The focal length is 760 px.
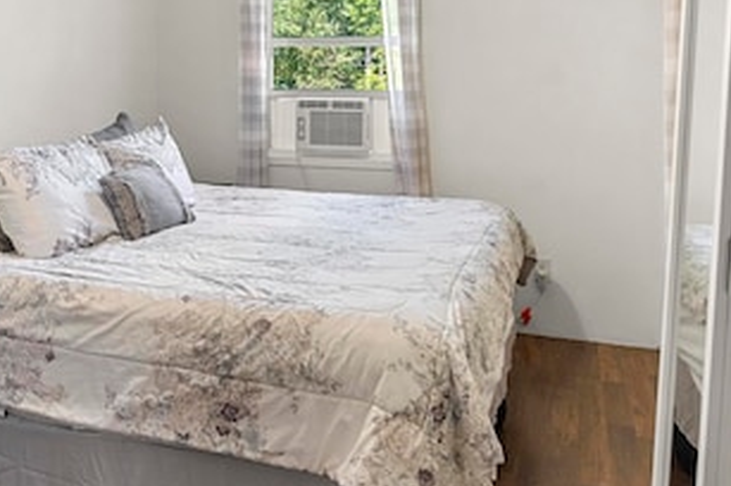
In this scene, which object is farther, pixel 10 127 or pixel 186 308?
pixel 10 127

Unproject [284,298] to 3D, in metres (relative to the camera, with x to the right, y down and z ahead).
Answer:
(-0.22, 0.15, 2.07)

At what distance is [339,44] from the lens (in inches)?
173

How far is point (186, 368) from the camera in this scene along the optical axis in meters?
1.99

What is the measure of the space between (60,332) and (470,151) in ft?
8.72

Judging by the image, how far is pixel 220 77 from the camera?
4538mm

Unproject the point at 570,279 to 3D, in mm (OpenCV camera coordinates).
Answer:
(1080, 181, 4169)

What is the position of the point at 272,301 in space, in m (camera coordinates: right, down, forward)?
(-0.25, 0.15, 2.05)

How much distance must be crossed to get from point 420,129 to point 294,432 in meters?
2.57

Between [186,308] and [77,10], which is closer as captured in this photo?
[186,308]

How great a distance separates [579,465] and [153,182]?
6.36 ft

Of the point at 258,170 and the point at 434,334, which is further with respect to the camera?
the point at 258,170

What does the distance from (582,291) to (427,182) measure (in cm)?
100

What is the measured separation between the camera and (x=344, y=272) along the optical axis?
241cm

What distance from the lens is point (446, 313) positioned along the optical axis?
2004 mm

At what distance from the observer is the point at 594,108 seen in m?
4.01

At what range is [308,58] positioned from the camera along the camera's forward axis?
4.46m

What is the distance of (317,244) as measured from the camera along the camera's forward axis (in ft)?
9.38

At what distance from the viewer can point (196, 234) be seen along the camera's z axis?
9.77 ft

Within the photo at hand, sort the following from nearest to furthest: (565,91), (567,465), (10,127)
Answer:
(567,465)
(10,127)
(565,91)

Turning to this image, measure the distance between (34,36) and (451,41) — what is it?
218 centimetres

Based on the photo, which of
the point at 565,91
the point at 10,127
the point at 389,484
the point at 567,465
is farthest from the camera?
the point at 565,91

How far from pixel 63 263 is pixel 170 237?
0.55m
